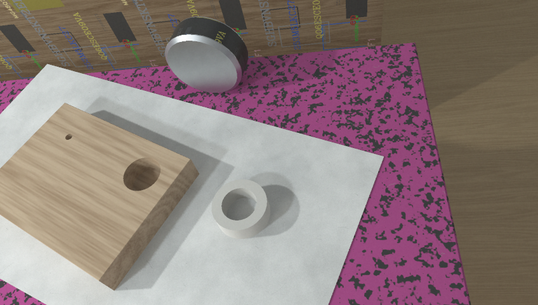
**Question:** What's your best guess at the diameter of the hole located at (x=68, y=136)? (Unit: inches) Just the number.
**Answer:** 0.3

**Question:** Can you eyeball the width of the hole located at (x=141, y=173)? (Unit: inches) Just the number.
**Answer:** 1.5

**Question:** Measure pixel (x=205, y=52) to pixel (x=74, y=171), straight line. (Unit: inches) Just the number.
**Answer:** 6.9

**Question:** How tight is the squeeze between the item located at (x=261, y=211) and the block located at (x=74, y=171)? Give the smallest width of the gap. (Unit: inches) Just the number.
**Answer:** 1.5

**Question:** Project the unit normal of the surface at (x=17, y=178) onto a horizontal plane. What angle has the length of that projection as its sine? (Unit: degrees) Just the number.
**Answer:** 0

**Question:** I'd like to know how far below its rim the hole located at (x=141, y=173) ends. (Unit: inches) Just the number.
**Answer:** 0.8

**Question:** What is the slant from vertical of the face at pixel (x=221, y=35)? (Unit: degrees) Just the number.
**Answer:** 51

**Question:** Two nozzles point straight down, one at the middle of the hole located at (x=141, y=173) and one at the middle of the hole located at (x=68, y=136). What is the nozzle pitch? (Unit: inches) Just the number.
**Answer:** 4.2

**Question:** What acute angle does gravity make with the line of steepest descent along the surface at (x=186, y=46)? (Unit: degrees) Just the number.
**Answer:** 0

